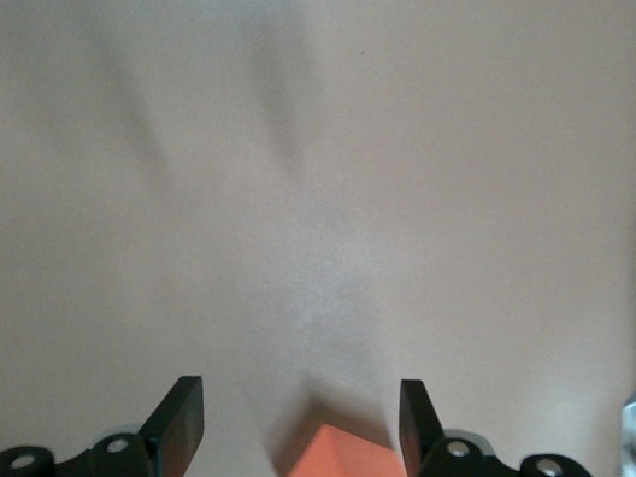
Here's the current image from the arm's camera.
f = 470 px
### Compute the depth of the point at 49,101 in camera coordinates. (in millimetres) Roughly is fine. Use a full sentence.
Relative to the camera, the point at 49,101 sits at a depth of 233 mm.

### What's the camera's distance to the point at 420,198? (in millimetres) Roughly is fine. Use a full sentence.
The range from the camera to the point at 420,198 is 280 mm.

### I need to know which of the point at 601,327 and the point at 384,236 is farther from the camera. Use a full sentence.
Of the point at 601,327 and the point at 384,236, the one sitting further away is the point at 601,327.

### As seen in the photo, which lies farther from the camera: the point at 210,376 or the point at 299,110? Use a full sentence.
Seen from the camera, of the point at 210,376 and the point at 299,110 the further one is the point at 210,376.

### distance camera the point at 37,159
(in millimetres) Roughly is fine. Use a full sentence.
Along the camera's viewing axis, the point at 37,159 is 240 mm out.

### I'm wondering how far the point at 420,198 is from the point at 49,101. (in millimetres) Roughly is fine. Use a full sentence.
The straight-line distance between the point at 49,101 and the point at 420,198 is 205 mm.

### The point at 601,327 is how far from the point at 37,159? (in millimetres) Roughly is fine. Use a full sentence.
The direct distance between the point at 37,159 and the point at 601,327 works out to 376 mm.

